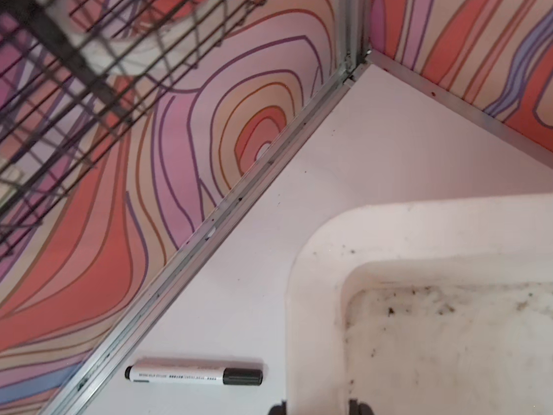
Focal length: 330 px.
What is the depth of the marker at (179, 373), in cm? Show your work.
Actual size ≈ 14.4 cm
Endpoints: (124, 371), (262, 376)
Size in the image = √((262 − 124)² + (376 − 371)²) = 138 px
Distance from the camera = focal length × actual size ÷ size in the image = 330 × 14.4 ÷ 138 = 34.4 cm
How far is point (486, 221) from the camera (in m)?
0.088
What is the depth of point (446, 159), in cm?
39.8
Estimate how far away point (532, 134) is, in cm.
40.6
